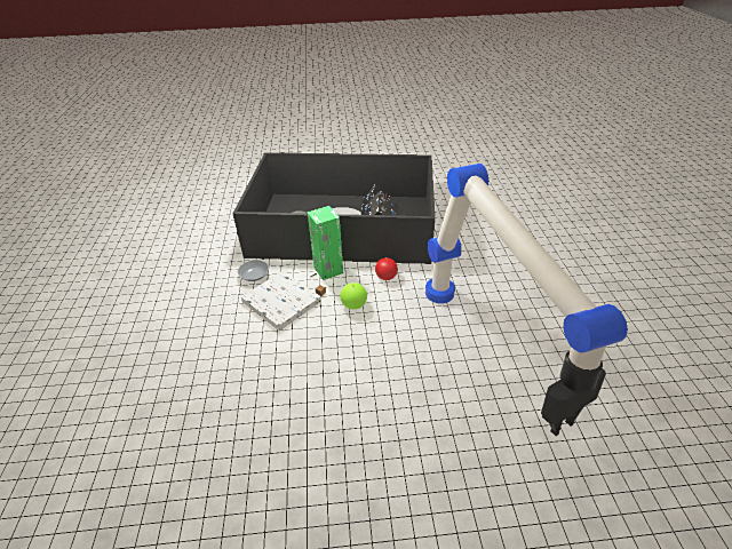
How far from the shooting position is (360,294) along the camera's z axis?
4.252 ft

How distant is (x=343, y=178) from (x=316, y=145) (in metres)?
0.466

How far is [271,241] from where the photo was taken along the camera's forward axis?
1.473 metres

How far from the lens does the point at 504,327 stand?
1.270 m

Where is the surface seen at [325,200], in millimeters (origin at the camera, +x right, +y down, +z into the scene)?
(-152, -276, 1772)

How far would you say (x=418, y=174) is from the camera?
5.624 ft

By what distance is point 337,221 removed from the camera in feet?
4.353

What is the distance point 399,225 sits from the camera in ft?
4.580

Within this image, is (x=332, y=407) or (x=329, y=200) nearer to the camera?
(x=332, y=407)

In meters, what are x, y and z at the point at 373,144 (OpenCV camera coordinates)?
(0.033, -0.583, 2.129)

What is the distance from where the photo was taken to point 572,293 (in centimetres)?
78.8

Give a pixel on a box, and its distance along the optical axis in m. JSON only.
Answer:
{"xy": [326, 243], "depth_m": 1.353}

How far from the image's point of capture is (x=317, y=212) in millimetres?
1342

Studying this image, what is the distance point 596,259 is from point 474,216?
0.420 metres

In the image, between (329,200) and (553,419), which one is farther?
(329,200)

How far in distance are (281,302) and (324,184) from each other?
0.609m

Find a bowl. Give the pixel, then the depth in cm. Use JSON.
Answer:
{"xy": [253, 270], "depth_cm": 147.1}

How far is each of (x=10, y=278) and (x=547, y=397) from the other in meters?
1.572

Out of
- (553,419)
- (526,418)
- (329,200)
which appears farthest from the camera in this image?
(329,200)
